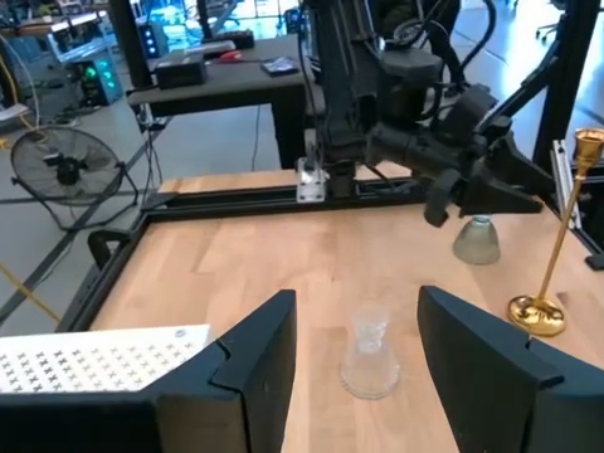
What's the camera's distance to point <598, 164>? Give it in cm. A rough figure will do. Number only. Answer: 77
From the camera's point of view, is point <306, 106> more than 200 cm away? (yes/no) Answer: no
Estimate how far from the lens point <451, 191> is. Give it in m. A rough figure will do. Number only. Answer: 0.40
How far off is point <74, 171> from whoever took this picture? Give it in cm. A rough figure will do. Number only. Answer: 231
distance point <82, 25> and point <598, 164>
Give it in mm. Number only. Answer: 5399
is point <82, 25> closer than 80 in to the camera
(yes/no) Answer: no
